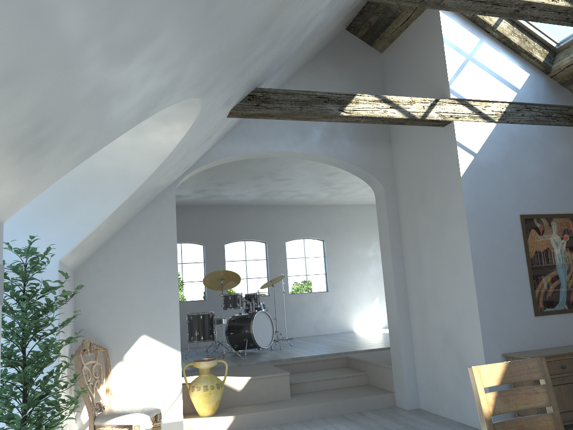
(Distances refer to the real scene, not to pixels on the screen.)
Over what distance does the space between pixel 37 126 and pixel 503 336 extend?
4642mm

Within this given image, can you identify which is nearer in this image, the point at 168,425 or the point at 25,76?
the point at 25,76

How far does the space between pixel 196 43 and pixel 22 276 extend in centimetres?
193

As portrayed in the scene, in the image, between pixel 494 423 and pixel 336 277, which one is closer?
pixel 494 423

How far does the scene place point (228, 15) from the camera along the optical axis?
225cm

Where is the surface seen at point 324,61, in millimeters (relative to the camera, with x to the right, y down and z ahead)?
(486, -1949, 6296)

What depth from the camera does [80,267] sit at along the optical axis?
16.5 ft

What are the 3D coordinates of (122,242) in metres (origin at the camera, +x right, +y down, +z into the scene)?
(-1.71, 0.28, 5.18)

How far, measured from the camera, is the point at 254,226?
11.0m

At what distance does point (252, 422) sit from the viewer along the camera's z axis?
5.51 meters

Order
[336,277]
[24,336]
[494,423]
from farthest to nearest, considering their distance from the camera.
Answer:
1. [336,277]
2. [24,336]
3. [494,423]

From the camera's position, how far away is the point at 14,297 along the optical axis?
3303 millimetres

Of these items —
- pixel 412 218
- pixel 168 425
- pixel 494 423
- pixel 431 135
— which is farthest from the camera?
pixel 412 218

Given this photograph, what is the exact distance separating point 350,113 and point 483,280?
2114 mm

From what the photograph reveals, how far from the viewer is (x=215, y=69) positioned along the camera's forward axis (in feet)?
9.38

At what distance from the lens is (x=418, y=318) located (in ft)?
19.2

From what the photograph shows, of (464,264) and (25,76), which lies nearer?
(25,76)

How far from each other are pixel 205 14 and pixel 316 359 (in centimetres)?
606

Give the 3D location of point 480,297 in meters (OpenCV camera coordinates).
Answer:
(1.91, 0.81, 4.88)

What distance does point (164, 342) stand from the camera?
514 cm

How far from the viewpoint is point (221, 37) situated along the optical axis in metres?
2.44

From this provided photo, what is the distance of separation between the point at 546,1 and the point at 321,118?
2195 millimetres

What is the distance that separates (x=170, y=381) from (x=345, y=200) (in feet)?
22.9
